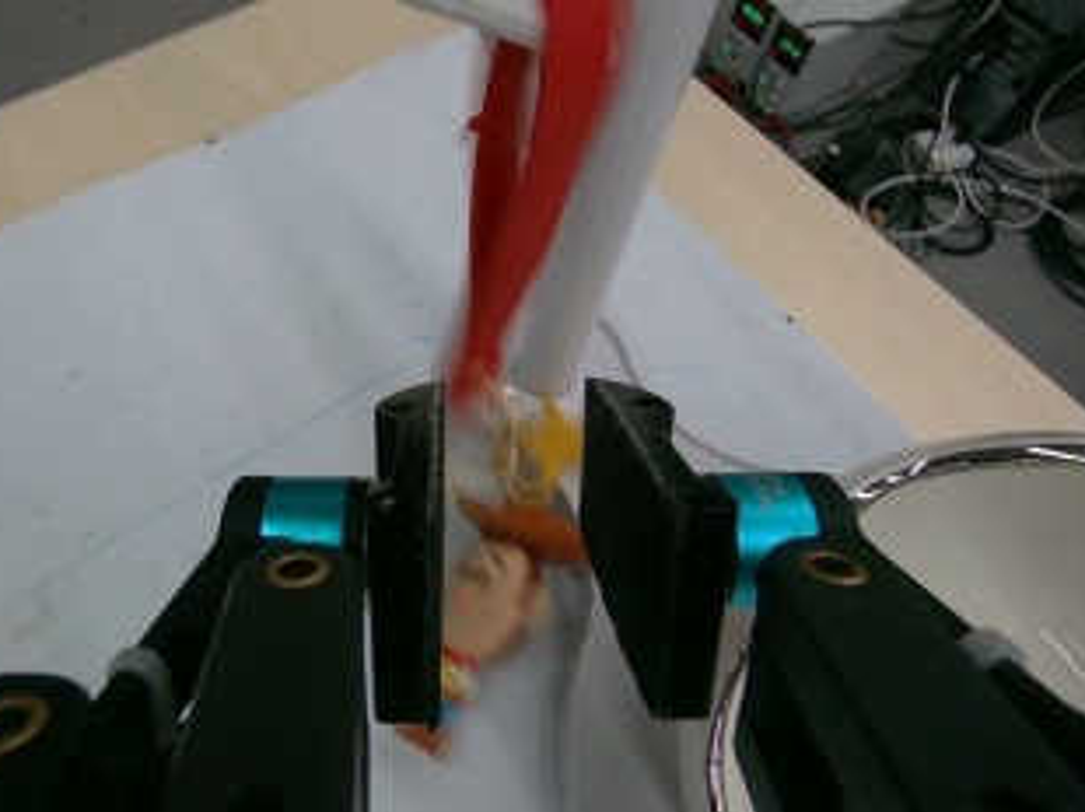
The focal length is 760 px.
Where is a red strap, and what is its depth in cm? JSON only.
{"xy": [523, 187], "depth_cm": 14.2}
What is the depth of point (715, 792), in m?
0.138
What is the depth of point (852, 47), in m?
1.137
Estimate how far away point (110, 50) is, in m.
1.228
